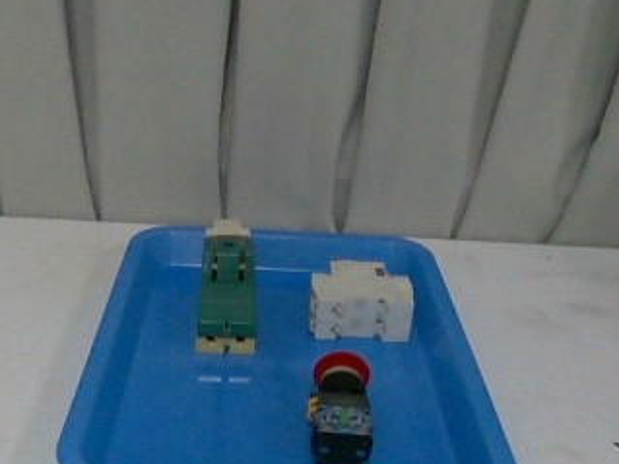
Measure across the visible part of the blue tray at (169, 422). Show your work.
Real size ≈ 25.5 cm
Opposite edges: (88, 360), (480, 378)
Size in pixels = √((480 − 88)² + (378 − 360)²) = 392 px
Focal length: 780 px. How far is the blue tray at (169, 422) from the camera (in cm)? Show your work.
Distance from the camera = focal length × real size ÷ size in pixels = 780 × 25.5 ÷ 392 = 50.7 cm
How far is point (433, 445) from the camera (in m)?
0.488
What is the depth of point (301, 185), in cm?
71.5
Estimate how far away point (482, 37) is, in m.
0.621
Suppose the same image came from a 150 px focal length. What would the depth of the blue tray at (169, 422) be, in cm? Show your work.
Distance from the camera = focal length × real size ÷ size in pixels = 150 × 25.5 ÷ 392 = 9.8 cm
